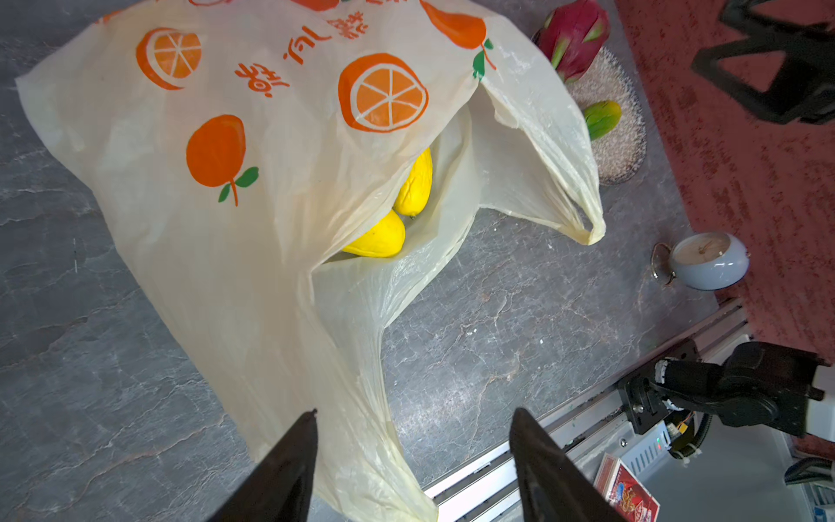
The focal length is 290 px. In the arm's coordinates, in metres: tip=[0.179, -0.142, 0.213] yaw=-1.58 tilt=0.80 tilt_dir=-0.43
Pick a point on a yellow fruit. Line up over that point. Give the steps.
Yellow fruit: at (381, 242)
Spot straight below the gripper: (376, 399)
Error right in the image ~ 0.032 m
Error up in the image ~ 0.107 m
Image right, in the arm's axes = (cos(yaw), sin(yaw)) = (cos(-1.58), sin(-1.58)) = (-0.009, -1.000)
Image up, in the arm's axes = (-sin(yaw), cos(yaw)) = (1.000, -0.009)
Move = error right * image right + error up * image up = 0.032 * (-0.009, -1.000) + 0.107 * (1.000, -0.009) = (0.107, -0.033) m
New position = tip + move = (0.179, -0.142) + (0.107, -0.033) = (0.286, -0.175) m
Distance to move = sqrt(0.107**2 + (-0.033)**2) = 0.112 m
Lined up before the move (within 0.02 m)? 0.112 >= 0.02, so no
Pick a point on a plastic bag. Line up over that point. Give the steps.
Plastic bag: at (207, 107)
Spot straight below the gripper: (376, 399)
Error right in the image ~ -0.096 m
Error up in the image ~ 0.152 m
Image right, in the arm's axes = (cos(yaw), sin(yaw)) = (cos(-1.58), sin(-1.58)) = (-0.009, -1.000)
Image up, in the arm's axes = (-sin(yaw), cos(yaw)) = (1.000, -0.009)
Move = error right * image right + error up * image up = -0.096 * (-0.009, -1.000) + 0.152 * (1.000, -0.009) = (0.153, 0.095) m
New position = tip + move = (0.179, -0.142) + (0.153, 0.095) = (0.332, -0.047) m
Distance to move = sqrt(0.153**2 + 0.095**2) = 0.180 m
Lined up before the move (within 0.02 m)? 0.180 >= 0.02, so no
